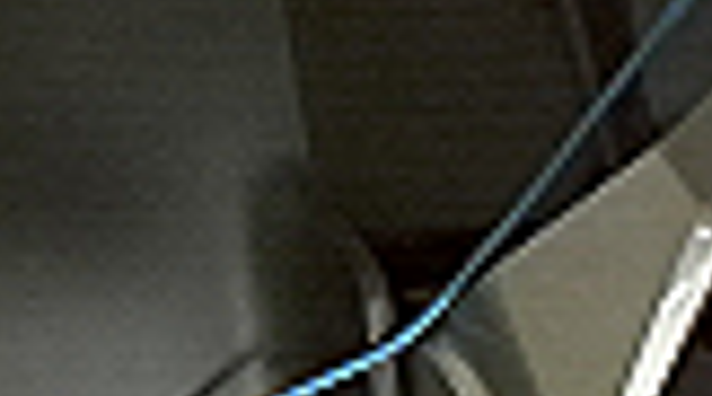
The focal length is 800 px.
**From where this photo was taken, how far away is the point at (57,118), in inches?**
Looks like 11.5 in.

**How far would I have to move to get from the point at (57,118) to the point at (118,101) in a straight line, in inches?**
They're about 1.0 in apart.

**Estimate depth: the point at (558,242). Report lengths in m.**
The point at (558,242) sits about 0.254 m away.

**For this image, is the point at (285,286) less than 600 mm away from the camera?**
yep

